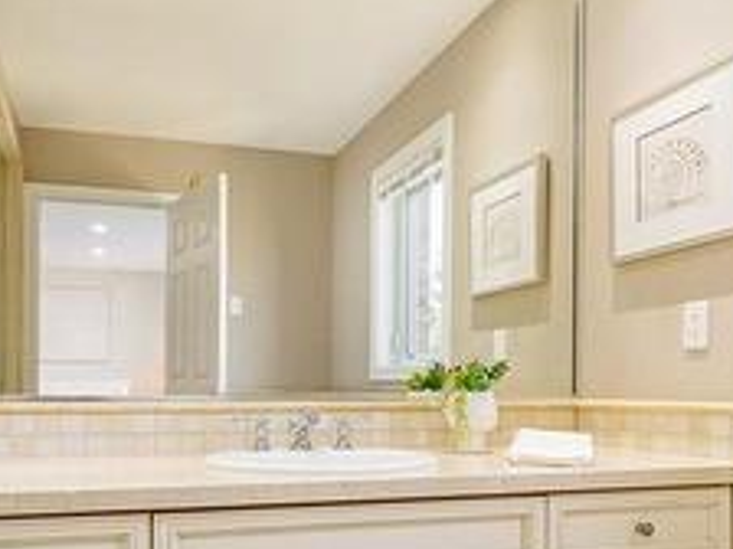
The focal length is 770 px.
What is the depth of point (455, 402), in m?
1.897
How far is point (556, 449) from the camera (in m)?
1.617
